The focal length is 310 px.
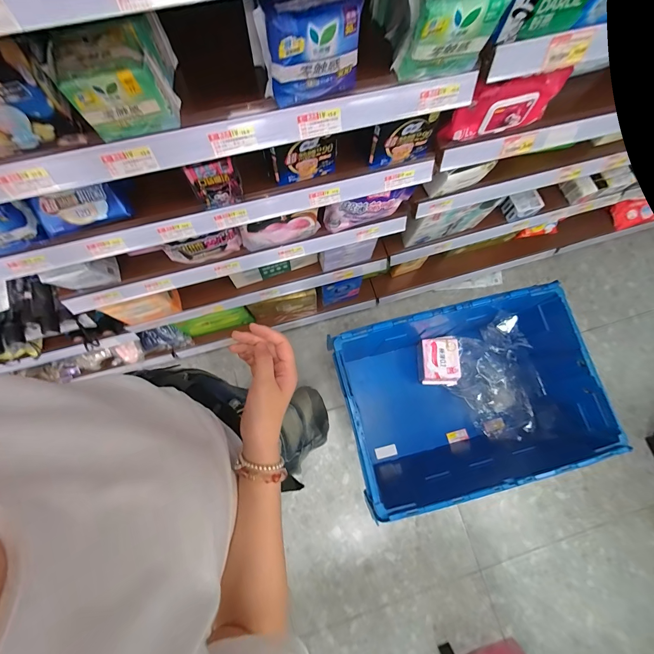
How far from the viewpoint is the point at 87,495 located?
18.8 centimetres

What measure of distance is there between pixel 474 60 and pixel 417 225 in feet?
1.592

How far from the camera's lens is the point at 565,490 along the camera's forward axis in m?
1.331

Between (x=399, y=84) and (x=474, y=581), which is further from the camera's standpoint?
(x=474, y=581)

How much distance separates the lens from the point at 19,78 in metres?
0.315

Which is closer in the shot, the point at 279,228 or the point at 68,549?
the point at 68,549

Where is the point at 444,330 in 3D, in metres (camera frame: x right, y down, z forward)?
(0.354, 0.011, 0.920)

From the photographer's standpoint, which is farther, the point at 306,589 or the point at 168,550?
the point at 306,589

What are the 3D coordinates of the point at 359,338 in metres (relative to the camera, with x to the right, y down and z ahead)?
(0.077, 0.027, 0.727)

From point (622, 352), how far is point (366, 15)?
5.732ft

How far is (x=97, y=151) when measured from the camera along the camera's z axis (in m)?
0.408

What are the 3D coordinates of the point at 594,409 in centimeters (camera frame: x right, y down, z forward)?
(64.0, 19.6, 73.0)

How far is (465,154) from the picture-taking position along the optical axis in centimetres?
61.2

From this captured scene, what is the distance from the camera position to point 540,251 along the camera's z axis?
1386 mm

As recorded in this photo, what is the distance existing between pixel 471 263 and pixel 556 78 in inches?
35.50

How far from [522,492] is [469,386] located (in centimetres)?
73.6

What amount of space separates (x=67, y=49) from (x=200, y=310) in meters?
0.729

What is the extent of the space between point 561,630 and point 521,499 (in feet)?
1.569

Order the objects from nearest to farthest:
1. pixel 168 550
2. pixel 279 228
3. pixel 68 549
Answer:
pixel 68 549
pixel 168 550
pixel 279 228

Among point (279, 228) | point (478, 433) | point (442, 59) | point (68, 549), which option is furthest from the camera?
point (478, 433)

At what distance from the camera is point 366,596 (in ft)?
4.034

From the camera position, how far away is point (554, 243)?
1.375 m

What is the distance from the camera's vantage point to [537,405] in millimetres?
871
